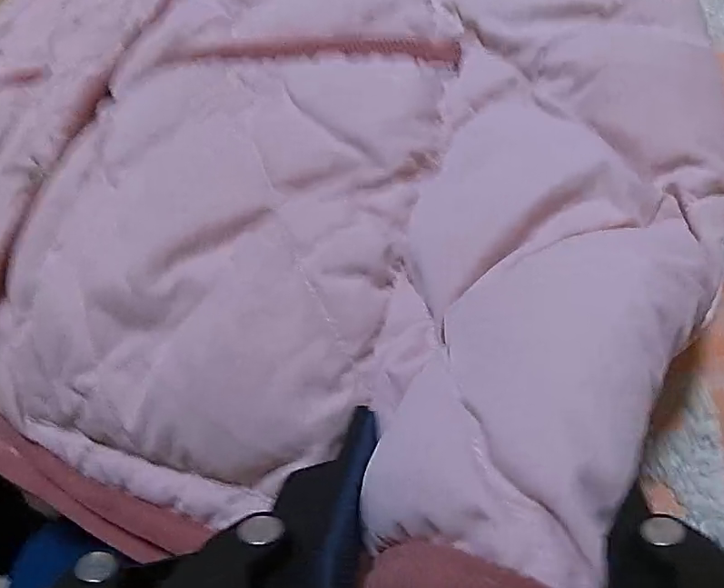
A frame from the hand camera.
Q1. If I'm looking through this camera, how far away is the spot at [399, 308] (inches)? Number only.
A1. 5.3

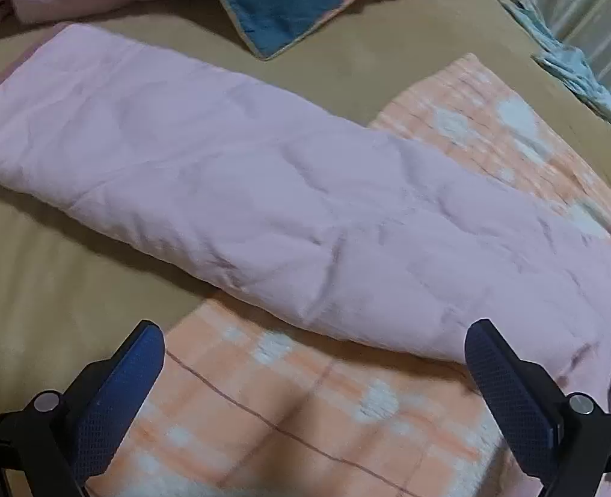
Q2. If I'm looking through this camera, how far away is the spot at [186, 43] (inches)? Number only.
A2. 10.9

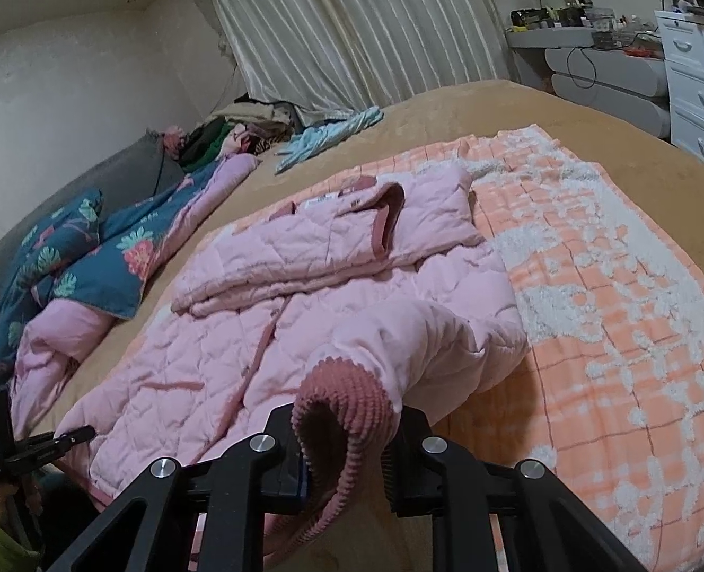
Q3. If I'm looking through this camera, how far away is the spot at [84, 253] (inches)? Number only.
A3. 33.4

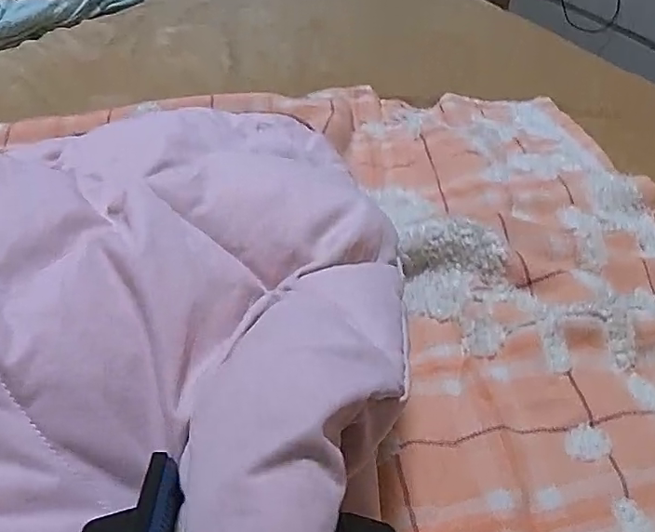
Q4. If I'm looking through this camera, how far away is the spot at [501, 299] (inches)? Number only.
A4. 9.4

